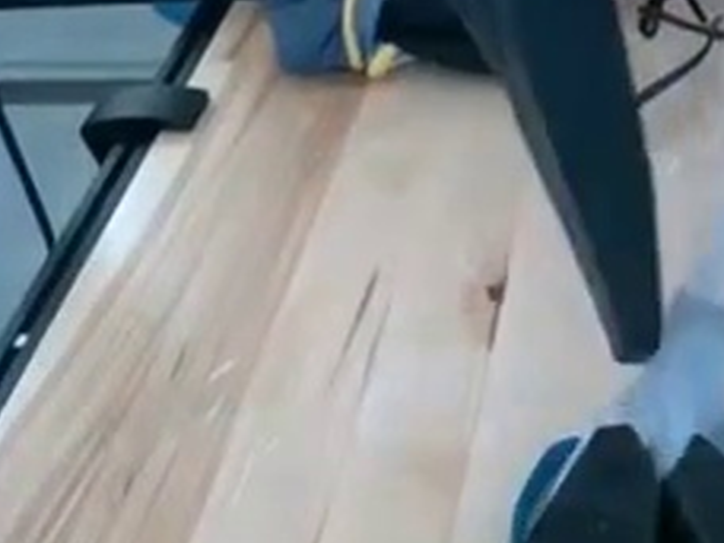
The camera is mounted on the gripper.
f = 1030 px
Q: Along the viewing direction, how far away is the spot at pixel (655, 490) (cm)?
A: About 8.4 cm.
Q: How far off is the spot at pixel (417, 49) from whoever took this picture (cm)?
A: About 48.4 cm.
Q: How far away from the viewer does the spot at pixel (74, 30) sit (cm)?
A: About 192.3 cm.
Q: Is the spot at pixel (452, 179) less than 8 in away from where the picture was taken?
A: No.
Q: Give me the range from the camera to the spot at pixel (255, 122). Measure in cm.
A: About 49.7 cm.
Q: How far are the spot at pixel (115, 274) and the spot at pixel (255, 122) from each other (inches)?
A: About 3.9 in.
